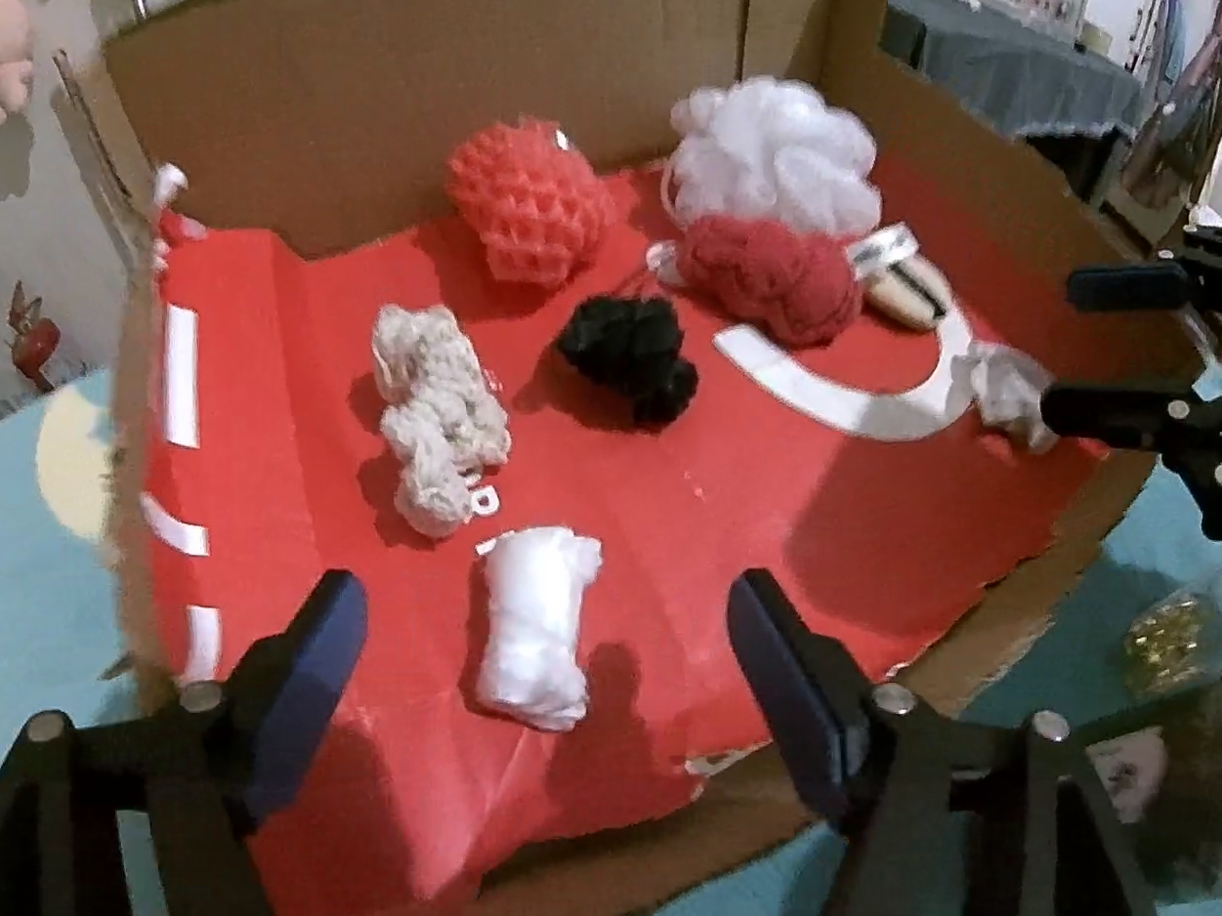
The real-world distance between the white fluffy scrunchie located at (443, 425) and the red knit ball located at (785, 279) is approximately 13.1 cm.
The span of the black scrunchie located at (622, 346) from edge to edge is 3.1 cm.
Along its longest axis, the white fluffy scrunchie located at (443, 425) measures 6.2 cm.
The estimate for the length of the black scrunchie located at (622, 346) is 4.6 cm.
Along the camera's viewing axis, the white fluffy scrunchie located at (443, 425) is 16.3 cm out.
